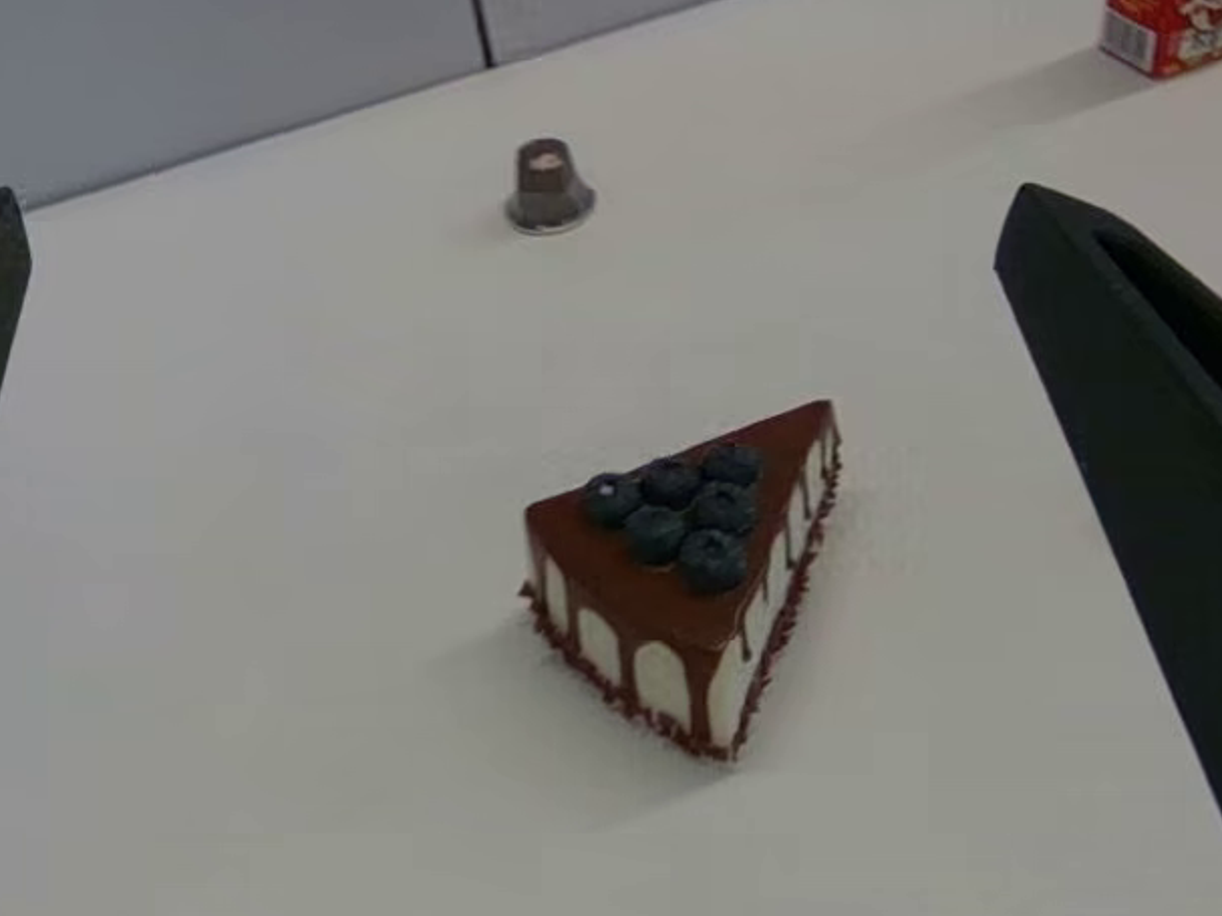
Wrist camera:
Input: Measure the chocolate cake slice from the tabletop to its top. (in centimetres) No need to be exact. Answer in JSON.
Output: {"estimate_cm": 5}
